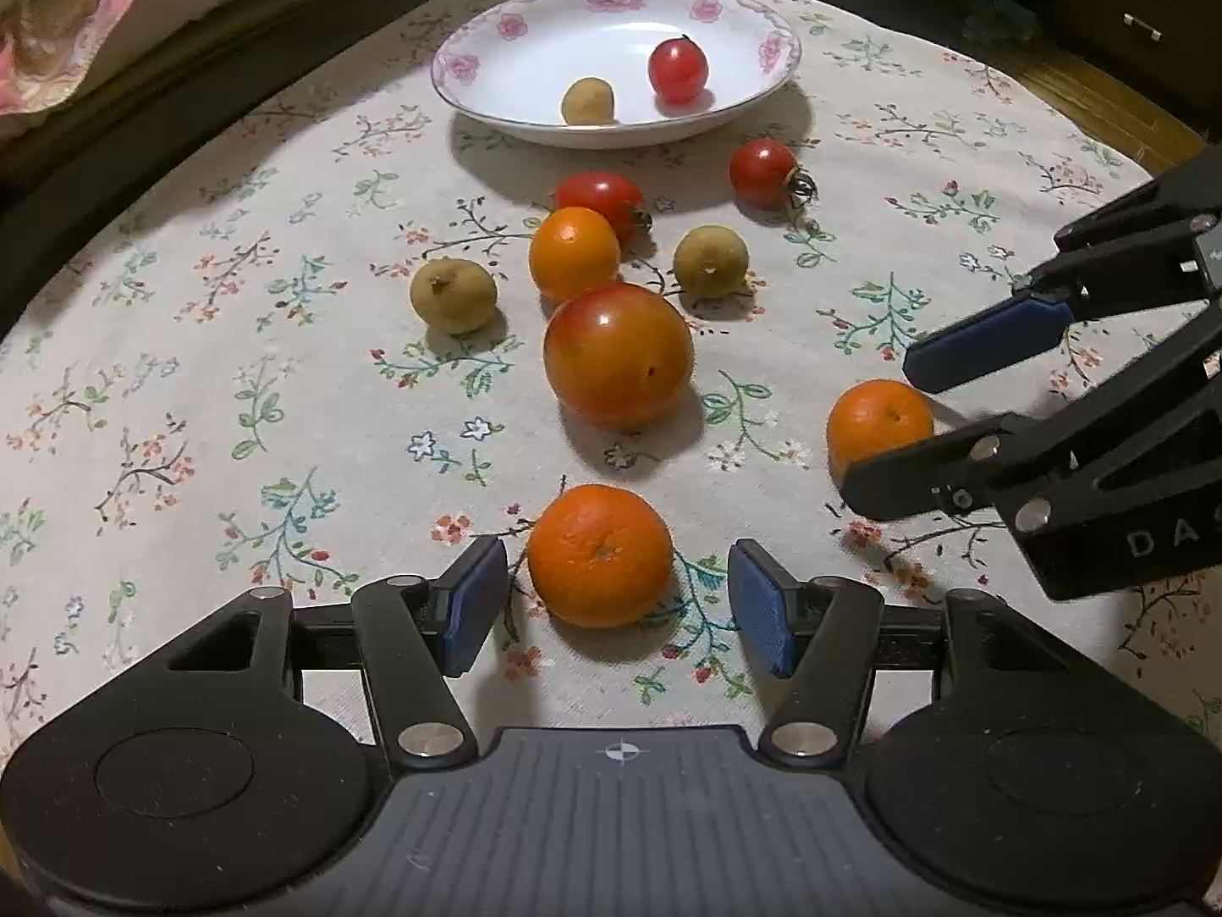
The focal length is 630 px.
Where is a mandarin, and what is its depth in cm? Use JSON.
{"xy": [599, 555], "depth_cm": 13.5}
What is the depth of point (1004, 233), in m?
0.238
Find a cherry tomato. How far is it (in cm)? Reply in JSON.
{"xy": [602, 197], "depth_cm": 22.5}
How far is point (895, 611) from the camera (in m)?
0.096
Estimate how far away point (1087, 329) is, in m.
0.209
